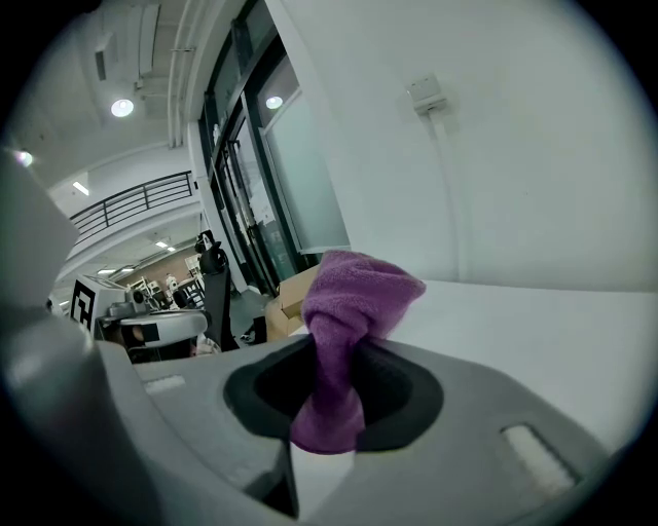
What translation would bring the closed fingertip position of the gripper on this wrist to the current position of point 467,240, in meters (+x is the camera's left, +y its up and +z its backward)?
(-0.365, 0.103, -0.225)

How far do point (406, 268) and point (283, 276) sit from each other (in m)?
1.78

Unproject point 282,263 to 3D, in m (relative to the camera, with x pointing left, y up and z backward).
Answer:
(0.604, -0.046, -1.842)

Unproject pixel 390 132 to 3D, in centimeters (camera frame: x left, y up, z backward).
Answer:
(-16.4, 35.9, -34.7)

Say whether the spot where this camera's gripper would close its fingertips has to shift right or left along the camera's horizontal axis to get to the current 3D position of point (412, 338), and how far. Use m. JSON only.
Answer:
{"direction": "right", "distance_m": 0.160}

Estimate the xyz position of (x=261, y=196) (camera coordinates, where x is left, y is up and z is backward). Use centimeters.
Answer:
(78.1, 70.4, -157.8)

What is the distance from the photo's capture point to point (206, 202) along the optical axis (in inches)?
111.72

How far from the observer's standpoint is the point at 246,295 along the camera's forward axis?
3.01 m

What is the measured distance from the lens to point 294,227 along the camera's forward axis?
144.5 cm

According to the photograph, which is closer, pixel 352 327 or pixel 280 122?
pixel 352 327

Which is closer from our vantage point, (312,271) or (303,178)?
(312,271)

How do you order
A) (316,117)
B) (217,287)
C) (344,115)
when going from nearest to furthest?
(344,115)
(316,117)
(217,287)

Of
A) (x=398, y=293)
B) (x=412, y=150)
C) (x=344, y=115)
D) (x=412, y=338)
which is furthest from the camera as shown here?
(x=344, y=115)

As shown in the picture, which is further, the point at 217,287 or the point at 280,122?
the point at 280,122

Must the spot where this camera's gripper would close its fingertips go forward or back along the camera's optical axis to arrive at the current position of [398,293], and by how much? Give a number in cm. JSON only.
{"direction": "back", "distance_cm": 2.2}

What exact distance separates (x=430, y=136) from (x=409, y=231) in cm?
27.1

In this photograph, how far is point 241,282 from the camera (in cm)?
333.2

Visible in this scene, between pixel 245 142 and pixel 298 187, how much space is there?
3.777 ft

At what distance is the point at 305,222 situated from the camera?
130.9cm

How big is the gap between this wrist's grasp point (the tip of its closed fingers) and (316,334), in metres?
0.02

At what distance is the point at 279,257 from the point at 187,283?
2.90 m

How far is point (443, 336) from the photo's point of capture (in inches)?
9.06

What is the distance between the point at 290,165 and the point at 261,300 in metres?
2.21

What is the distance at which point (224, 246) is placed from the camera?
313.2 centimetres

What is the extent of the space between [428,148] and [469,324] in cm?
41.8

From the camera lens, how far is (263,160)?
123.1cm

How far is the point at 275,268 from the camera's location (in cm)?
211.1
